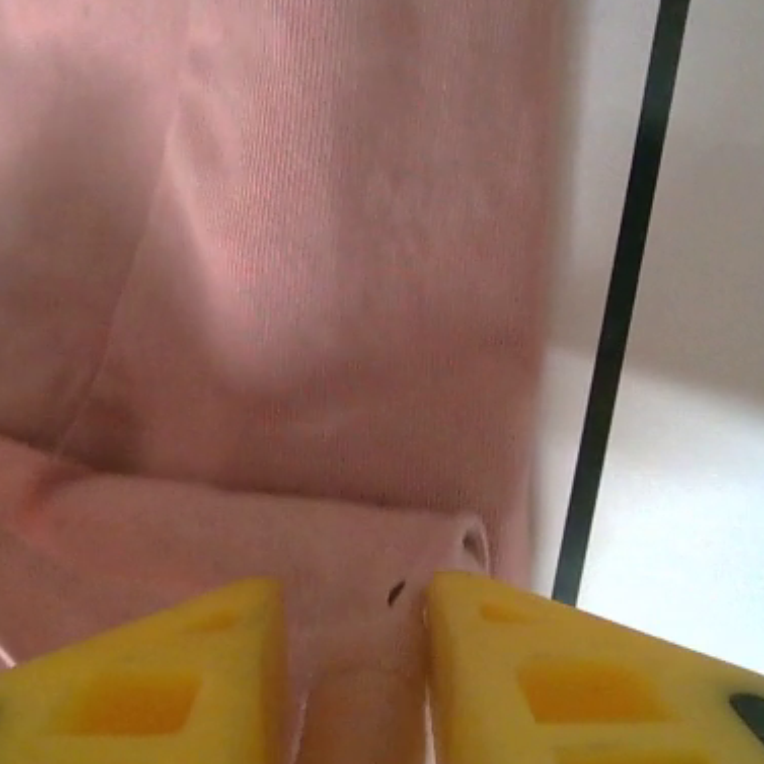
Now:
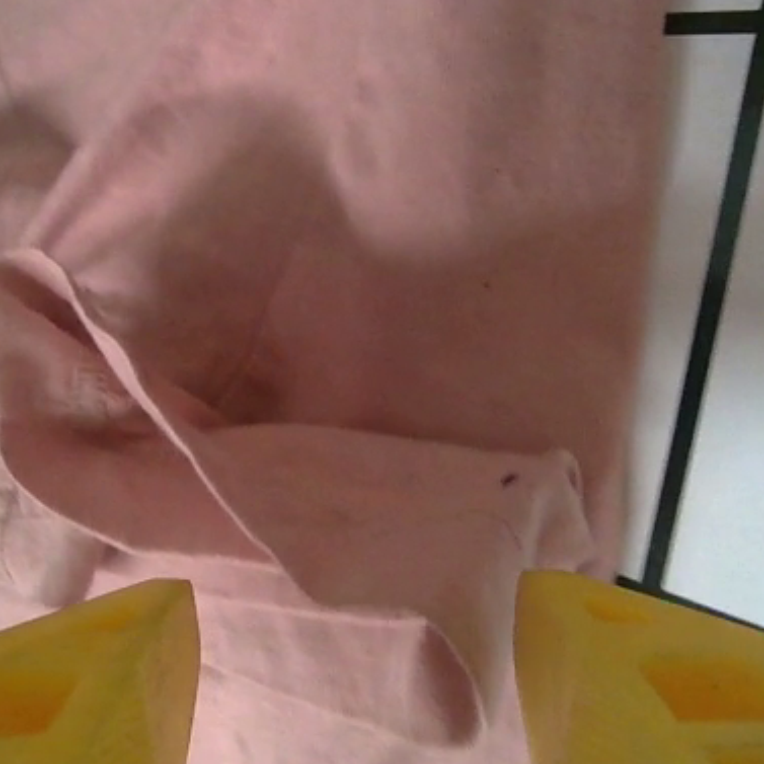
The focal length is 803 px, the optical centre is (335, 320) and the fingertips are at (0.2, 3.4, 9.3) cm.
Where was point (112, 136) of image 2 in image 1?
out of view
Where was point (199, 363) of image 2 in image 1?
[36, 387]
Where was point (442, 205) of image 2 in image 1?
[307, 212]
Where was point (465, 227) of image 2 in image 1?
[335, 238]
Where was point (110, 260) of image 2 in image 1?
out of view
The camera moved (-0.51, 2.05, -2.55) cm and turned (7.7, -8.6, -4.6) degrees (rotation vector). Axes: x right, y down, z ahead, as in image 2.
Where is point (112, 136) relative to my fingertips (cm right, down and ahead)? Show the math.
Same point in image 1: out of view, so can't triangulate
Depth by eye ≈ 20.0 cm
Right of the camera = (x − centre x) × depth ÷ focal length = (112 − 335) × 20.0 ÷ 803 = -5.6 cm
Down from the camera = (y − centre y) × depth ÷ focal length = (136 − 320) × 20.0 ÷ 803 = -4.6 cm
Offset = (right, down, depth) − fingertips = (-5.6, -4.6, 20.0) − (0.2, 3.4, 9.3) = (-5.8, -8.0, 10.7) cm
Between the fingers? no
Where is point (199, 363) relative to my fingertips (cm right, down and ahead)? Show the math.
Same point in image 1: (36, 387)
Lens distortion: small
Without the rotation = (36, 387) rotated by (-7.7, 8.6, 4.6) degrees = (154, 473)
Parallax in y = 473 − 363 = 110 px
Pixels from centre = 473 − 320 = 153 px
Depth = (focal length × move down − pixels from centre × move ahead) ÷ parallax = (803 × 2.05 − 153 × (-2.55)) ÷ 110 = (1646.15 − (-390.15)) ÷ 110 = 2036.3 ÷ 110 = 18.5 cm
Right of the camera = (x − centre x) × depth ÷ focal length = (199 − 335) × 18.5 ÷ 803 = -3.1 cm
Down from the camera = (y − centre y) × depth ÷ focal length = (363 − 320) × 18.5 ÷ 803 = 1.0 cm
Offset = (right, down, depth) − fingertips = (-3.1, 1.0, 18.5) − (0.2, 3.4, 9.3) = (-3.3, -2.4, 9.2) cm
Between the fingers? no
